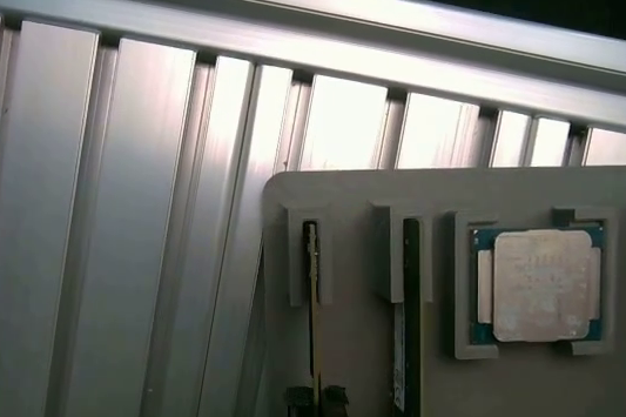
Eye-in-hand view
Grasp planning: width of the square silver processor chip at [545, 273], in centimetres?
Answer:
roughly 3.9 centimeters
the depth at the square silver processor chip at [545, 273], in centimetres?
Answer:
roughly 17.6 centimeters
